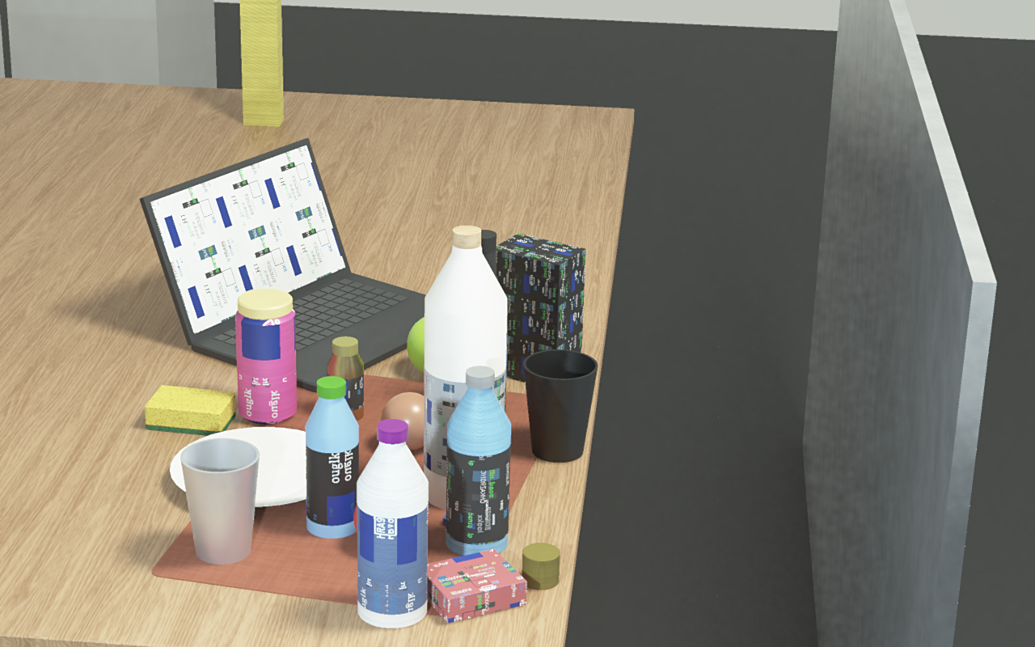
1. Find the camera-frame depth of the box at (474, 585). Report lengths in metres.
2.08 meters
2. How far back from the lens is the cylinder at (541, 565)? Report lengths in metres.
2.13 meters
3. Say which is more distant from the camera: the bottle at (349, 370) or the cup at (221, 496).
the bottle
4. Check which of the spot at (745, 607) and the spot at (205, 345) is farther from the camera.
the spot at (745, 607)
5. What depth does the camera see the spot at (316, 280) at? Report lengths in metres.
2.85 meters
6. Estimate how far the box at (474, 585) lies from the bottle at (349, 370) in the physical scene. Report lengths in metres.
0.46 meters
